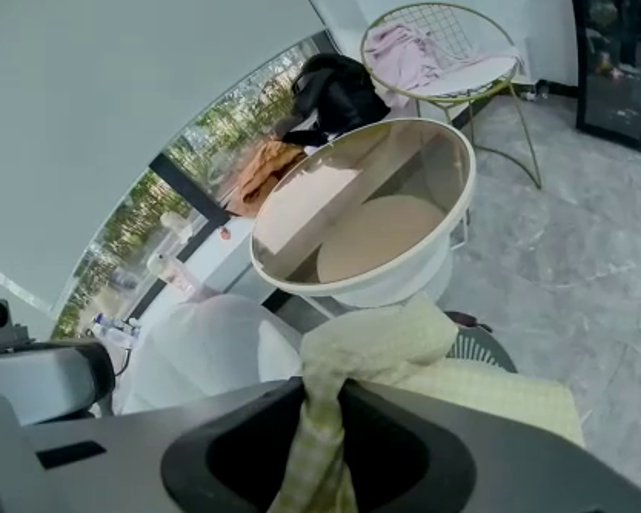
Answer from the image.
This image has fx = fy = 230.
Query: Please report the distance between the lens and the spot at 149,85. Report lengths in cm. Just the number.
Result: 61.3
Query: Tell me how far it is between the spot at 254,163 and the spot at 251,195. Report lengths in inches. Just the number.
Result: 5.8
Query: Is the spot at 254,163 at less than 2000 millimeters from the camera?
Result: Yes
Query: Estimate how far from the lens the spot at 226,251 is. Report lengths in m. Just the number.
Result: 0.875
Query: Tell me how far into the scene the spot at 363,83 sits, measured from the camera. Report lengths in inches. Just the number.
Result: 29.8
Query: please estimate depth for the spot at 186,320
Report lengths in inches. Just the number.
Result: 27.6
